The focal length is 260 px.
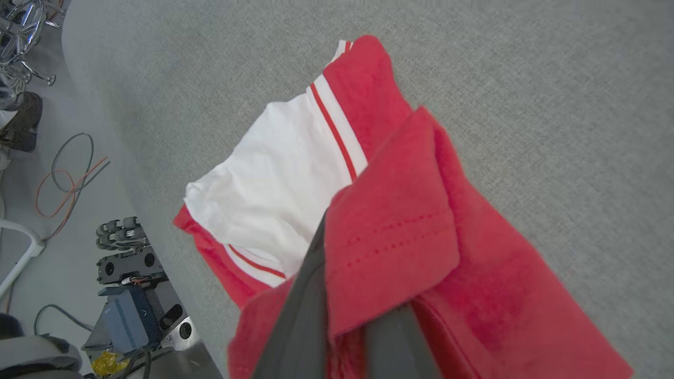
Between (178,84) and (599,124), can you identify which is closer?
(599,124)

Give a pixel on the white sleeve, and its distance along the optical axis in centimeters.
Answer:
(274,179), 16.6 centimeters

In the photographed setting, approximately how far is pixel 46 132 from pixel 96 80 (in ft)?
3.746

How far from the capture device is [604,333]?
0.121m

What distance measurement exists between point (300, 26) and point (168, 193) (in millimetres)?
184

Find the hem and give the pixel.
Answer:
(395, 210)

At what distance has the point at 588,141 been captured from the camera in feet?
0.441

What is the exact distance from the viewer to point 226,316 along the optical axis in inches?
7.88

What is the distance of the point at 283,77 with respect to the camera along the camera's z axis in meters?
0.197

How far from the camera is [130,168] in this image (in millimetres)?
260

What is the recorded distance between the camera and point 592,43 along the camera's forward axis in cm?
14.1

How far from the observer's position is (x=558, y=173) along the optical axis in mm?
136

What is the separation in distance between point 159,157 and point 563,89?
1.029ft

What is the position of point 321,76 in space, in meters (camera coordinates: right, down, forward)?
(-0.008, -0.073, 0.166)

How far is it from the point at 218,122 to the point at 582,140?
9.75 inches

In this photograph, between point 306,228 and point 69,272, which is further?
point 69,272

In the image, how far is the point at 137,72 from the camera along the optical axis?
265mm

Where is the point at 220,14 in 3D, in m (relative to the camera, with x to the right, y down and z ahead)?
(-0.103, -0.158, 0.229)

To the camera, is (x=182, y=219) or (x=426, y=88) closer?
(x=426, y=88)
